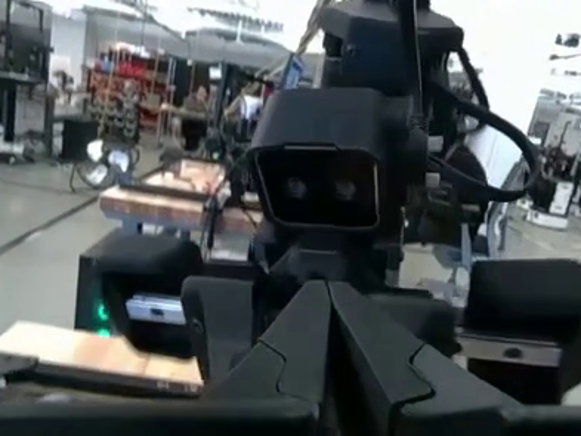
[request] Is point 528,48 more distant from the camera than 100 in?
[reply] yes
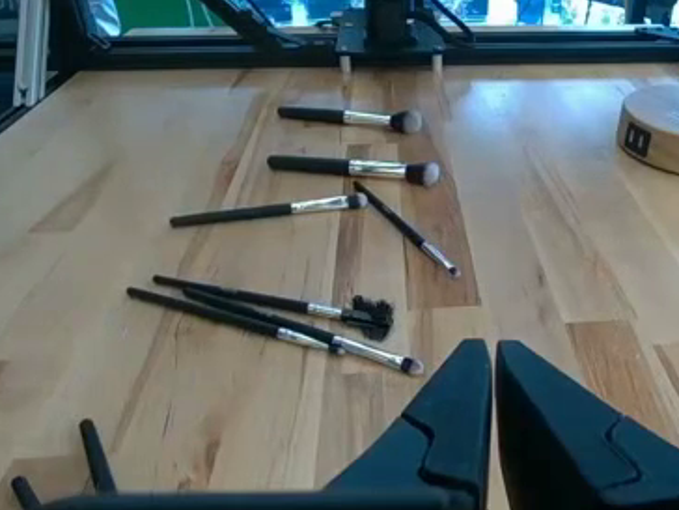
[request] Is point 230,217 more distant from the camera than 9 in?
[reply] yes
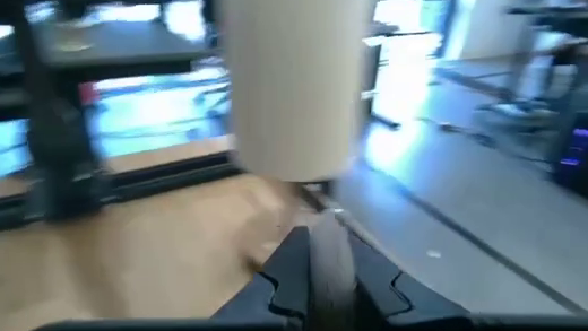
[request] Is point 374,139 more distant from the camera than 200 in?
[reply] no
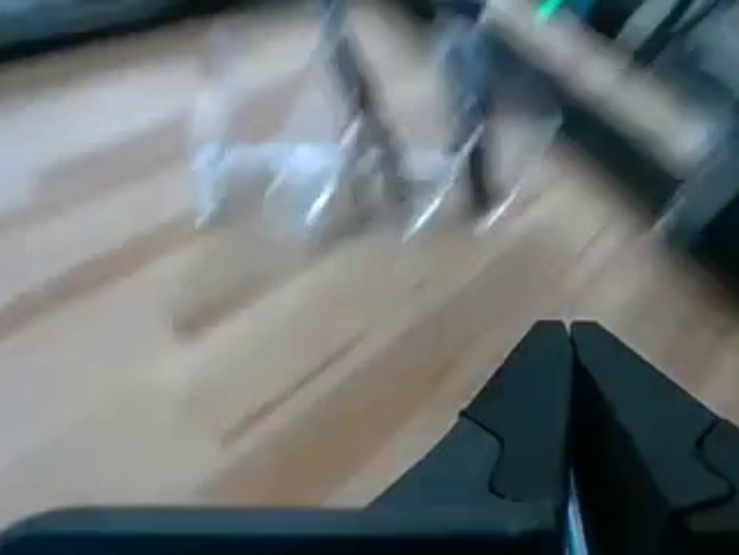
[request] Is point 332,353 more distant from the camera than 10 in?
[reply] yes
